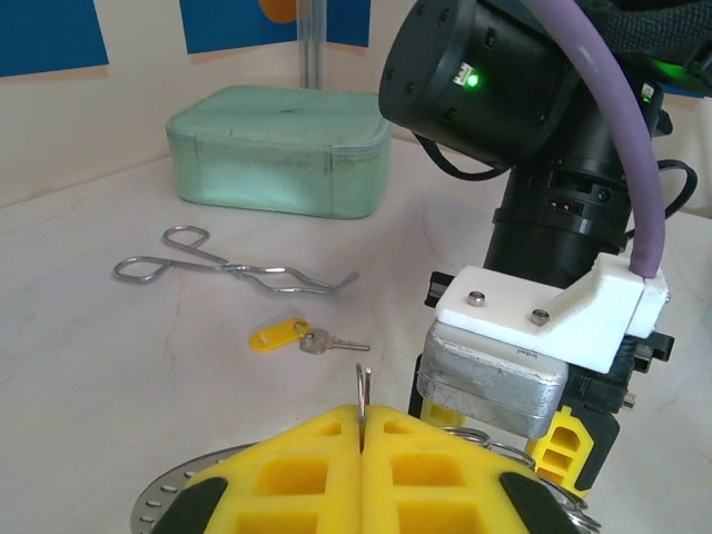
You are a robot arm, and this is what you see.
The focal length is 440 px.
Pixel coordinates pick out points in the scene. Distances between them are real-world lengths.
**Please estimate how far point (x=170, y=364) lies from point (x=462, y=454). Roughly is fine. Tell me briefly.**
As the crow flies, point (x=170, y=364) to point (x=462, y=454) is 29 cm.

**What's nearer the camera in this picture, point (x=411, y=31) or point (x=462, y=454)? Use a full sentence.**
Between point (x=411, y=31) and point (x=462, y=454), the one more in the foreground is point (x=462, y=454).

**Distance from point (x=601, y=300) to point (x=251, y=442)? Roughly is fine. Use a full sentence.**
Taking depth into account, point (x=251, y=442) and point (x=601, y=300) are 22 cm apart.

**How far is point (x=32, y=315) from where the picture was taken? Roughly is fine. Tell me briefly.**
Point (x=32, y=315) lies at roughly 35 cm from the camera.

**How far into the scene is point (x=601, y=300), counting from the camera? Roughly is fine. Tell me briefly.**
The range from the camera to point (x=601, y=300) is 12 cm.

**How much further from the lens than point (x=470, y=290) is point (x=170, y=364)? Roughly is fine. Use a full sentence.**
Along the optical axis, point (x=170, y=364) is offset behind point (x=470, y=290) by 17 cm.

